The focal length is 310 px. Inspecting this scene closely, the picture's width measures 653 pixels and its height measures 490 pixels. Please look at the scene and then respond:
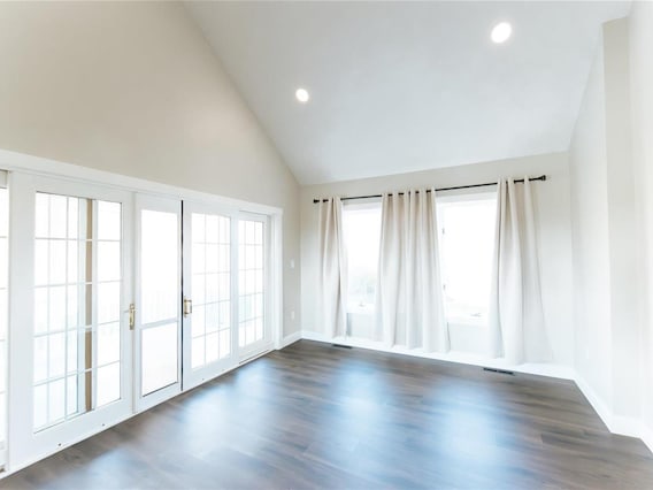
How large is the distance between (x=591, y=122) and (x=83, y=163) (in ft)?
14.5

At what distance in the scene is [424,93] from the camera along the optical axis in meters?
3.39

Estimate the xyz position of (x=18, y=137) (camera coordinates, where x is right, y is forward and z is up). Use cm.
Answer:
(-209, 212, 73)

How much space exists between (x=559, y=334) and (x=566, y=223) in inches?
50.6

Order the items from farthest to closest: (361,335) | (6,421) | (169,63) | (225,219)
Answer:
(361,335) → (225,219) → (169,63) → (6,421)

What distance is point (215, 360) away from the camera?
3741 millimetres

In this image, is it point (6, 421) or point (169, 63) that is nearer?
point (6, 421)

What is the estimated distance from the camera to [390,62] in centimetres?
319

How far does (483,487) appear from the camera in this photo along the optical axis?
6.24 ft

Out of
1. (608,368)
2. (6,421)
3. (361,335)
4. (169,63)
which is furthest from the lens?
(361,335)

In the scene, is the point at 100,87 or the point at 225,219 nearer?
the point at 100,87

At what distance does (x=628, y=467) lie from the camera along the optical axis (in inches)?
80.6

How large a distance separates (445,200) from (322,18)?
261cm

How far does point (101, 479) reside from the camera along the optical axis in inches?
80.6

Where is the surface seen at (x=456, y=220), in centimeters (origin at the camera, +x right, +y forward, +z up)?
(181, 422, 34)

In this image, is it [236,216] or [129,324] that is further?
[236,216]

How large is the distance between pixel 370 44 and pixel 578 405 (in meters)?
4.06

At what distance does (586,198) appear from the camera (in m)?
2.94

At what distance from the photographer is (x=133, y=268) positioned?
2886 mm

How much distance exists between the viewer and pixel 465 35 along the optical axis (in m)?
2.82

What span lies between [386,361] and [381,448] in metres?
1.84

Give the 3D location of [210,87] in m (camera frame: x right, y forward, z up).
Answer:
(-1.35, 3.61, 1.84)

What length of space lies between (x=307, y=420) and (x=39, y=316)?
2239 mm
